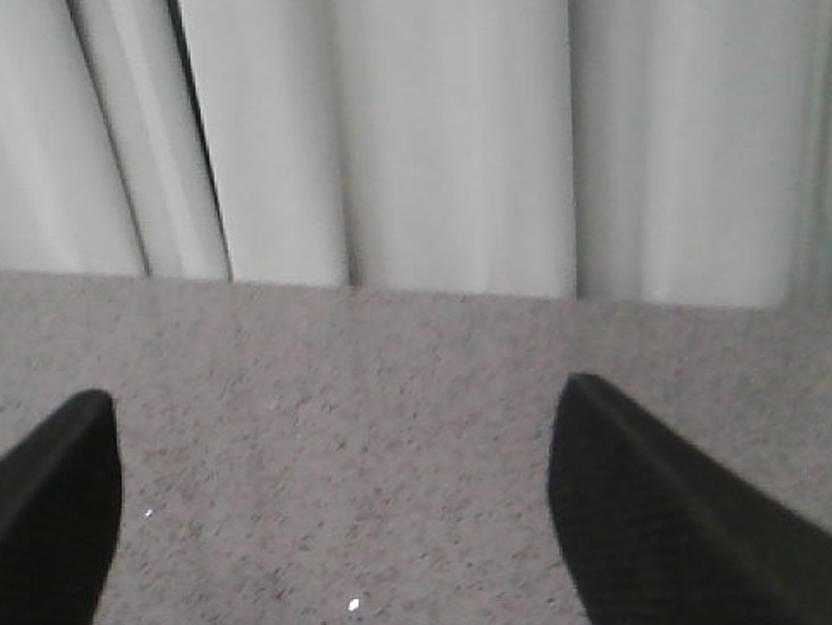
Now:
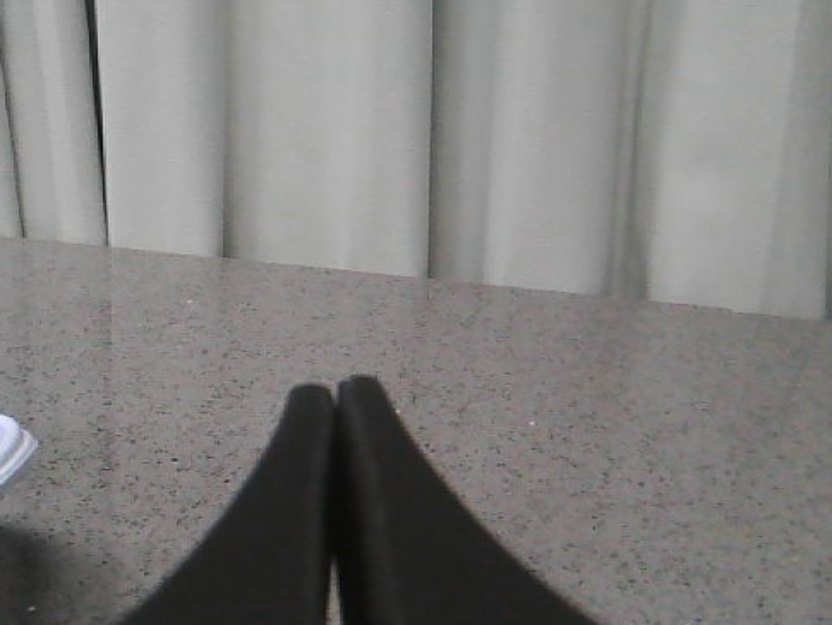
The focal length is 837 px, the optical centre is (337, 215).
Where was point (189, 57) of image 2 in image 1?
[291, 84]
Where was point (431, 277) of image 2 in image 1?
[582, 296]
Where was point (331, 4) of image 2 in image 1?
[446, 8]
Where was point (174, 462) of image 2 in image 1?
[327, 616]
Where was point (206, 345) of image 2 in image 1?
[345, 425]
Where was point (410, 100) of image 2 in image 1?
[547, 110]
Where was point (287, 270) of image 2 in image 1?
[420, 295]
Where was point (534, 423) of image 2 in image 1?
hidden
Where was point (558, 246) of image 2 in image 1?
[733, 257]
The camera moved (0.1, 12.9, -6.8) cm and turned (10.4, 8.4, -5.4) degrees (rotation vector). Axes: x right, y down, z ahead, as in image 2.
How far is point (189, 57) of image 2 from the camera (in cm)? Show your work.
In image 1: (291, 84)
Lens distortion: small
Corrected for the turn = (291, 84) rotated by (-10.4, -8.4, 5.4) degrees = (173, 226)
Parallax in y = 226 - 57 = 169 px
Pixels from centre = 226 - 215 = 11 px
Depth = (focal length · move down - pixels from centre · move ahead) / parallax = (837 · 12.9 - 11 · (-6.8)) / 169 = (10797.3 - (-74.8)) / 169 = 10872.1 / 169 = 64.3 cm
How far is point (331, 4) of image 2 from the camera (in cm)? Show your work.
In image 1: (446, 8)
Lens distortion: small
Corrected for the turn = (446, 8) rotated by (-10.4, -8.4, 5.4) degrees = (333, 170)
Parallax in y = 170 - 4 = 166 px
Pixels from centre = 170 - 215 = -45 px
Depth = (focal length · move down - pixels from centre · move ahead) / parallax = (837 · 12.9 - (-45) · (-6.8)) / 166 = (10797.3 - 306) / 166 = 10491.3 / 166 = 63.2 cm
